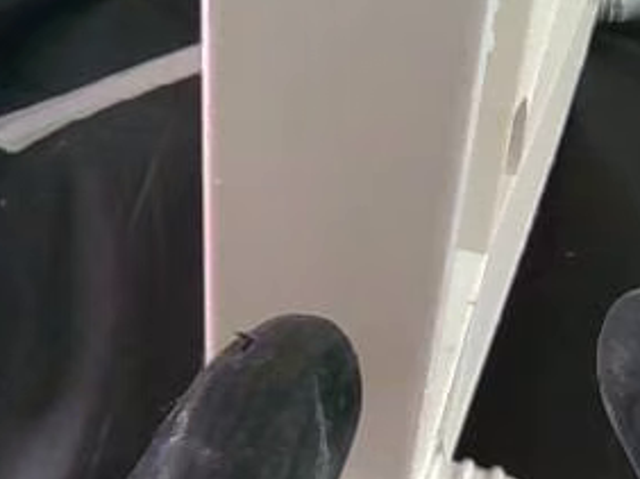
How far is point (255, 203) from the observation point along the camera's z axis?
5.15 inches

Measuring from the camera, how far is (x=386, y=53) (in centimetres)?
11.6

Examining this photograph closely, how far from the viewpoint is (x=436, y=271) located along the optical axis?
127 millimetres

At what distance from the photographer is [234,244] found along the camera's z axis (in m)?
0.134

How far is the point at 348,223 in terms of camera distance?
0.128 metres

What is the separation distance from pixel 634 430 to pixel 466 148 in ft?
0.152

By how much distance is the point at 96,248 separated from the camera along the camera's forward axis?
326 mm

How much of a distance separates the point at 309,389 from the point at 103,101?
368 mm

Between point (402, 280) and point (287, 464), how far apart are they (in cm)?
6.1

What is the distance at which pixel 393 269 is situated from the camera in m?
0.129

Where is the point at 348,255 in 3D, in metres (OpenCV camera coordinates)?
(0.004, 0.002, 0.130)

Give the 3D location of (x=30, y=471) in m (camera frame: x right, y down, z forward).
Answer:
(-0.071, 0.057, 0.234)

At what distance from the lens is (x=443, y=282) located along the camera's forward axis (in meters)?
0.128

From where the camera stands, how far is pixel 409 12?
0.113m

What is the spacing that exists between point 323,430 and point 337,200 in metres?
0.050

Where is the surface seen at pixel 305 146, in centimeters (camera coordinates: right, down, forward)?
(-0.2, -1.3, 12.5)

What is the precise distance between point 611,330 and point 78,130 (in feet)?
1.115
